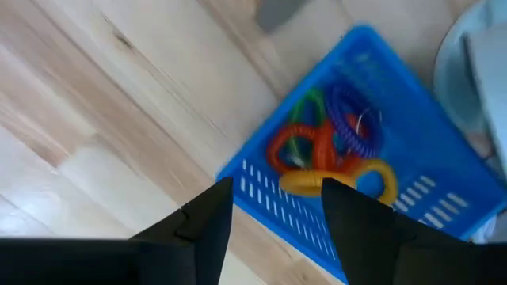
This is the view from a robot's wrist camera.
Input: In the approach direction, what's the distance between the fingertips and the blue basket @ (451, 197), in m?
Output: 0.064 meters in the pointing direction.
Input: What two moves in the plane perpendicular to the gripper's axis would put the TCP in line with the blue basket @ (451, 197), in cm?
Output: It's 13.2 centimeters to the right and 4.6 centimeters down in the gripper's frame.
